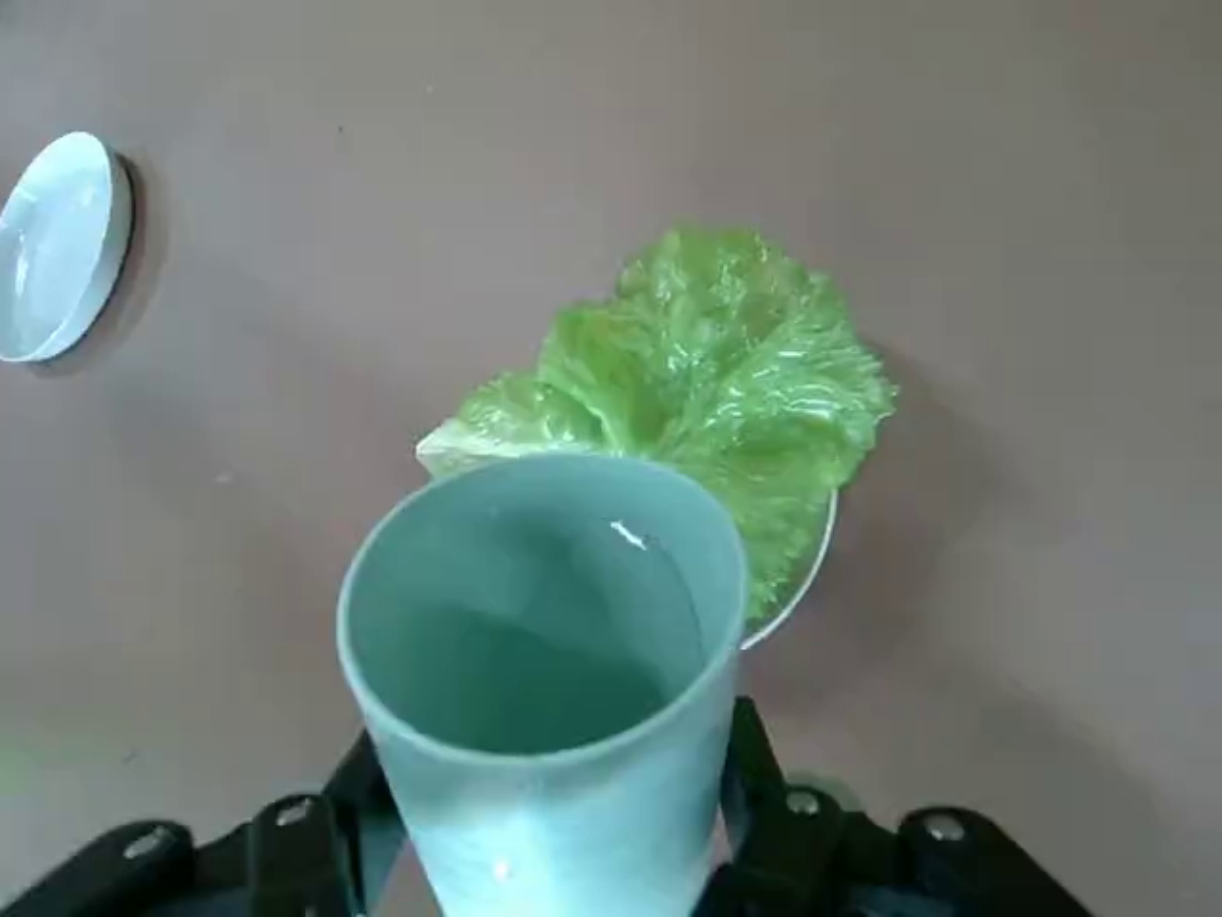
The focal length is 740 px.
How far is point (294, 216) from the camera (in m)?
0.449
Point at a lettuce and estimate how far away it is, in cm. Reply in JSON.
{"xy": [707, 411], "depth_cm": 24.1}
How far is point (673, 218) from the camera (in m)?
0.322
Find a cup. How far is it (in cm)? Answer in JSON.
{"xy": [543, 707], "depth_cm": 16.3}
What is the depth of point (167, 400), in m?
0.479
